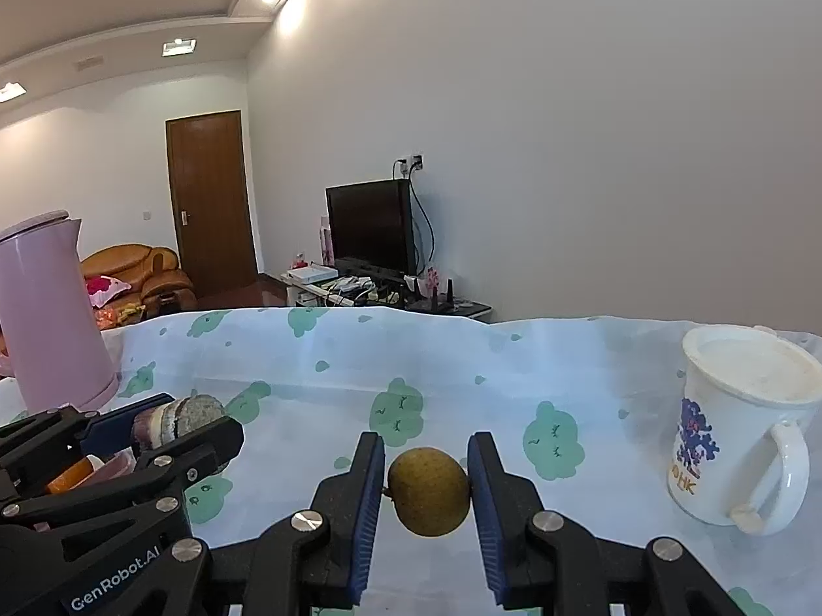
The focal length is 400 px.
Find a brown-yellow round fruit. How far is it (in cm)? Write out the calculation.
Pixel: (426, 479)
Edges: (394, 505), (466, 476)
Size in the image = √((466 − 394)² + (505 − 476)²) = 78 px
True size ≈ 2.2 cm
Depth = focal length × true size / size in the image = 400 × 2.2 / 78 = 11.3 cm
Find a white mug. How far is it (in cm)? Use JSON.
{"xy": [753, 393], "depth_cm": 14.0}
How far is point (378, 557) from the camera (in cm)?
19.0
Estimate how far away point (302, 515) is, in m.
0.08
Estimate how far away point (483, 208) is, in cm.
150.4
